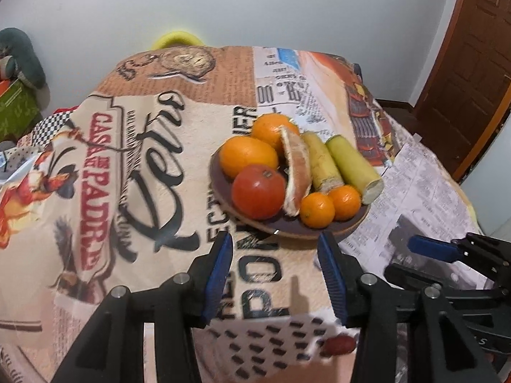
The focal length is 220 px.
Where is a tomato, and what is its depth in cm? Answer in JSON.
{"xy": [258, 189], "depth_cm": 18.1}
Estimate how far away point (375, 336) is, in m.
0.046
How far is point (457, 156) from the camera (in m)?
1.507
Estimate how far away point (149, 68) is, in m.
0.344
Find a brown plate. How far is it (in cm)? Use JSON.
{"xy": [286, 226], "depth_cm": 19.8}
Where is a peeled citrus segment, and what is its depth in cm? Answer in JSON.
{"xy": [298, 186], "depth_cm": 21.9}
